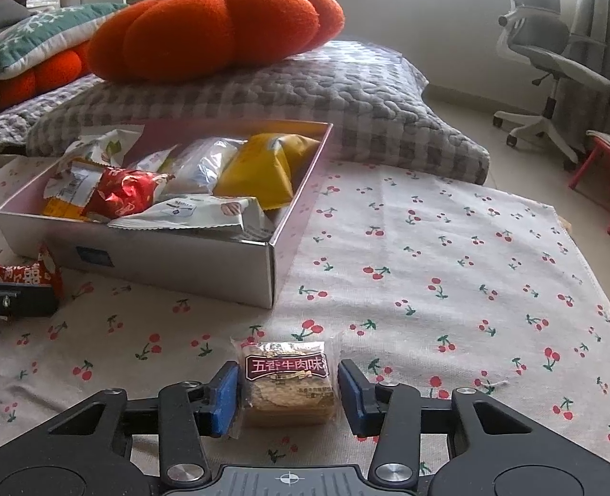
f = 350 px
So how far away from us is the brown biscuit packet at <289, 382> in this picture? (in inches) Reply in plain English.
The camera sees the brown biscuit packet at <289, 382> at a depth of 4.8 in.
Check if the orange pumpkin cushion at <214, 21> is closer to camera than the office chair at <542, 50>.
Yes
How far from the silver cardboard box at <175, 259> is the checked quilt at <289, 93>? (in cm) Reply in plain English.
Straight-line distance, the checked quilt at <289, 93> to the silver cardboard box at <175, 259>: 25.9 cm.
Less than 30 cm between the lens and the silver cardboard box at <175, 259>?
Yes
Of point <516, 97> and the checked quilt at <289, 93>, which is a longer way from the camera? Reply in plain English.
Between the checked quilt at <289, 93> and point <516, 97>, the one that lies farther from the camera is point <516, 97>.
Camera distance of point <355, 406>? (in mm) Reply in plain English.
The estimated depth of point <355, 406> from the camera is 93 mm.
